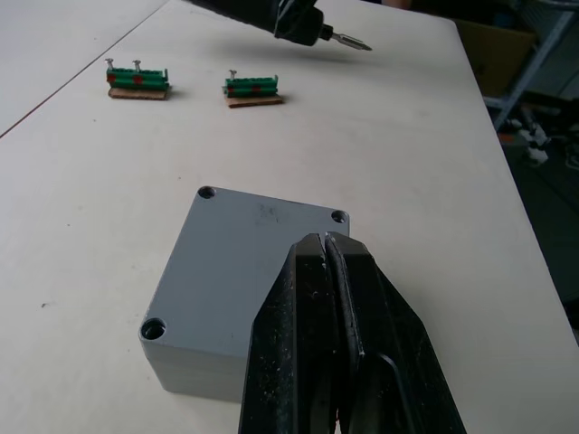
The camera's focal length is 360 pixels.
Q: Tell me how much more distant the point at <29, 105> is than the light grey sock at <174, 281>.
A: not in frame
